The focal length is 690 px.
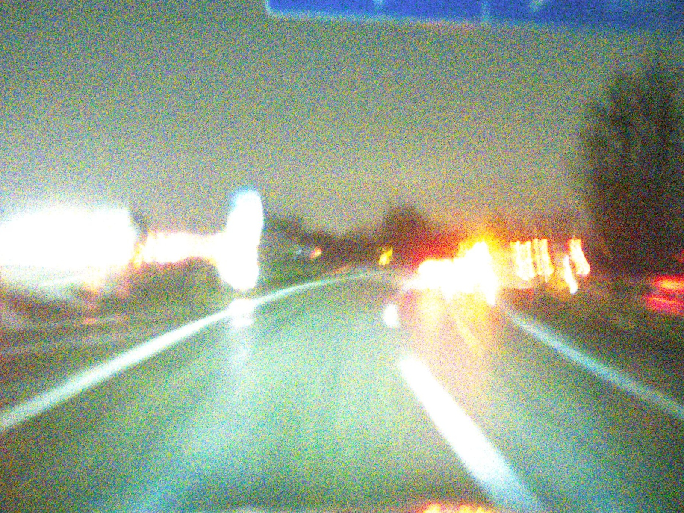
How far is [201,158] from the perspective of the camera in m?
27.9

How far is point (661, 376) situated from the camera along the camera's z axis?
958 centimetres

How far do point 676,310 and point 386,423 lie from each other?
11223mm

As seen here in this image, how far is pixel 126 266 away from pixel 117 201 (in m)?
4.56

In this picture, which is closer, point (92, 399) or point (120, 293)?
point (92, 399)

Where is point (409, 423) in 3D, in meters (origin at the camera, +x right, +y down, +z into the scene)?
(0.62, 1.48, 6.39)

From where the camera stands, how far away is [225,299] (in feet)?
68.6

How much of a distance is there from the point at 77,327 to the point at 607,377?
9494 mm

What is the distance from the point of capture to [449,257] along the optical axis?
2470cm

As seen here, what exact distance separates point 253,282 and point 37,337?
13.9 meters

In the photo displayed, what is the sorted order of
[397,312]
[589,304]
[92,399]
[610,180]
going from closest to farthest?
[92,399], [397,312], [589,304], [610,180]

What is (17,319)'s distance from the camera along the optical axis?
45.8 feet

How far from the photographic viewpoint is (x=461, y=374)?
9.22 m

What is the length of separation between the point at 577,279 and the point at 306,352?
64.1 feet

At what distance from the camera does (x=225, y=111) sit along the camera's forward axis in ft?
90.5

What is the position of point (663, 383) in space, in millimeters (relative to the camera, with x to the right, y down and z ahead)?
(4172, 1567, 8910)

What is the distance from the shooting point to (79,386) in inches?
302

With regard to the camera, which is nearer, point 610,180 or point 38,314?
point 38,314

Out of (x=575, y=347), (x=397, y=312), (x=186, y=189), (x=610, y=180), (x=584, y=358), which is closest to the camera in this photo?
(x=584, y=358)

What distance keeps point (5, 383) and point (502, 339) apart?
905 centimetres

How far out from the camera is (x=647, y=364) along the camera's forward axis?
10.6 m

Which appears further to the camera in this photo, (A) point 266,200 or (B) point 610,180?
(B) point 610,180

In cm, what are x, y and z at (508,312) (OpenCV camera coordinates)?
(508, 163, 2108)
